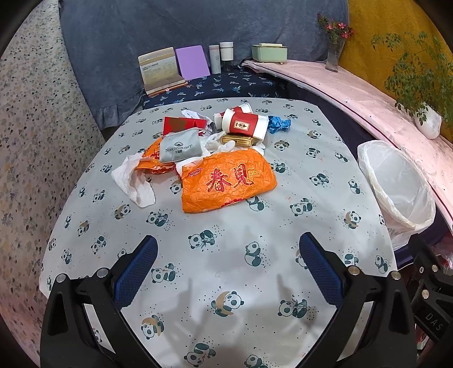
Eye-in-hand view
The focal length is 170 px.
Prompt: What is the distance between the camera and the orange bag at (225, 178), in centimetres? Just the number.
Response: 25.3

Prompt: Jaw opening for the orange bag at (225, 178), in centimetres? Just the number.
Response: 7.9

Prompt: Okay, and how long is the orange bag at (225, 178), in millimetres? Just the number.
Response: 140

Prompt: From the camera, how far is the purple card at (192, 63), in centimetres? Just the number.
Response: 80.9

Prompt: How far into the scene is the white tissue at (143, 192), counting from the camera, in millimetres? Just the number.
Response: 282

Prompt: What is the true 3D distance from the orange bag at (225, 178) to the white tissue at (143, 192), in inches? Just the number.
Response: 5.9

